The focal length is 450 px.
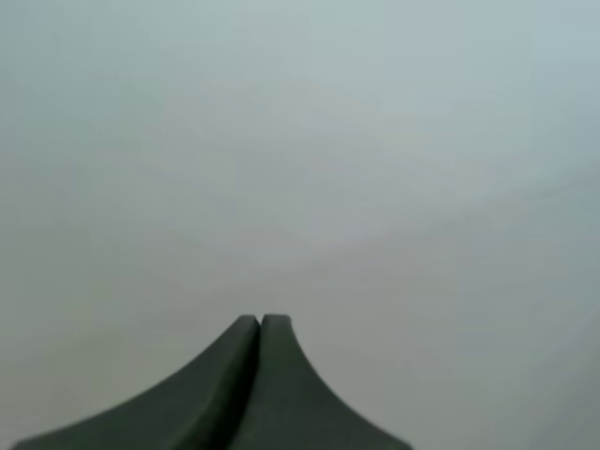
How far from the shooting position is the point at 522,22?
429 mm

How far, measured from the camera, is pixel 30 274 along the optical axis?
449 millimetres

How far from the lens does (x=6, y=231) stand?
445 millimetres

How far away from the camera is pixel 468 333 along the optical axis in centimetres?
45.1

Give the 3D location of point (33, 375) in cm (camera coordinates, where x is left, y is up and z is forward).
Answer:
(27.1, -15.3, 46.0)

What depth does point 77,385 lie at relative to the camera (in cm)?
46.0

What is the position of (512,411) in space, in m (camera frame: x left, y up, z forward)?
(-0.221, -0.194, 0.456)

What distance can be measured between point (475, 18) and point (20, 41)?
1.460 ft

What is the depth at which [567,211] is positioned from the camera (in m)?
0.44

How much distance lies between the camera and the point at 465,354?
0.45m

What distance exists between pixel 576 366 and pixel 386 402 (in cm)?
20.2

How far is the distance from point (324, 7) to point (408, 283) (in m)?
0.28

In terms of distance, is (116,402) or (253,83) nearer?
(253,83)

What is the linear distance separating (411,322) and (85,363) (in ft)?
1.10

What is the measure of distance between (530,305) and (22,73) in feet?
1.82

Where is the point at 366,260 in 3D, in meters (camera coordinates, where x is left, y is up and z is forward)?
(-0.067, -0.035, 0.445)

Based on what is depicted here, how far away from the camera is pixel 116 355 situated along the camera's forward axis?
0.46m

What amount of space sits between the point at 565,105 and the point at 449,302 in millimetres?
232

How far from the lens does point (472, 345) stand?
1.482ft
